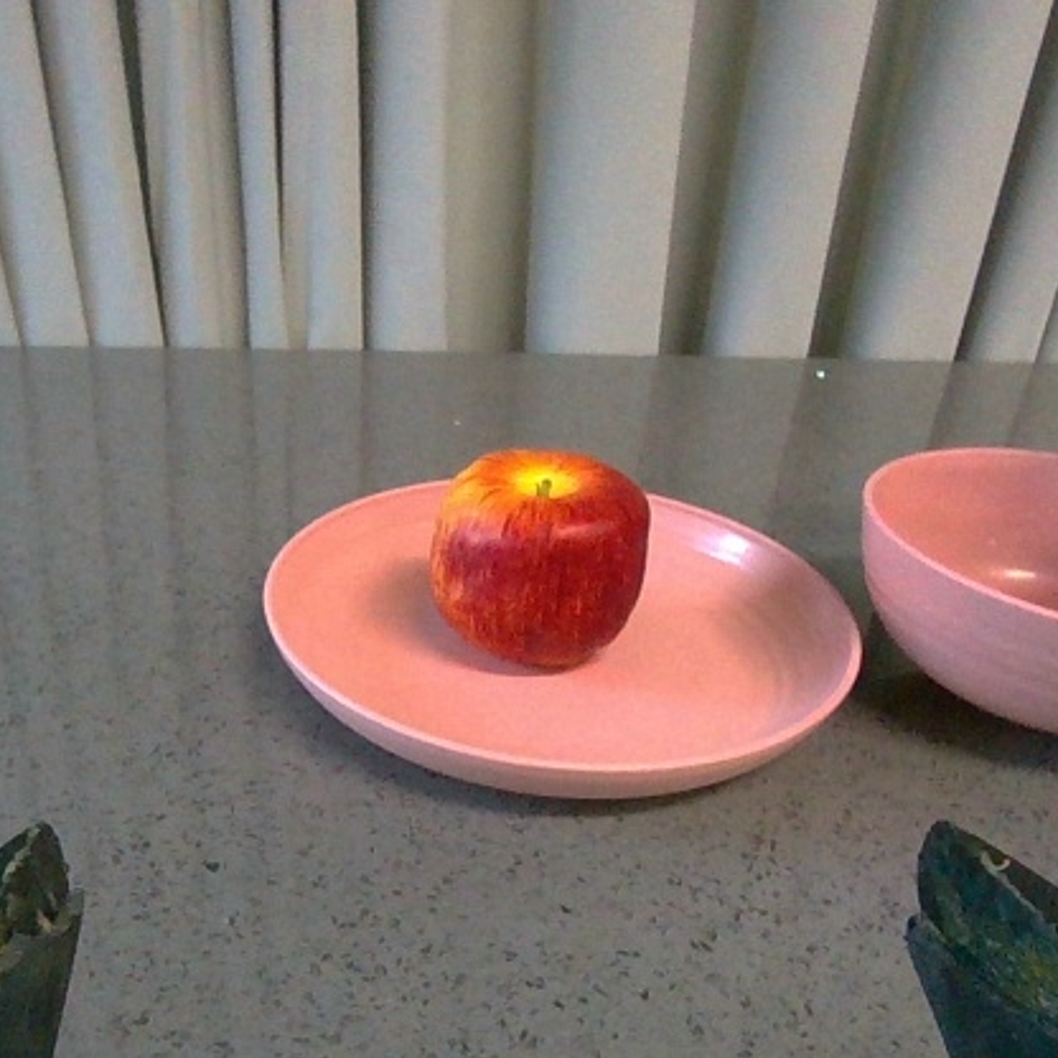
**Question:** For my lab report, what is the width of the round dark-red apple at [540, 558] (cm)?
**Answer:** 6.8 cm

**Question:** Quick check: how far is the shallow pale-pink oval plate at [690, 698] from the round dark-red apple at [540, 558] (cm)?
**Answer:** 7.4 cm

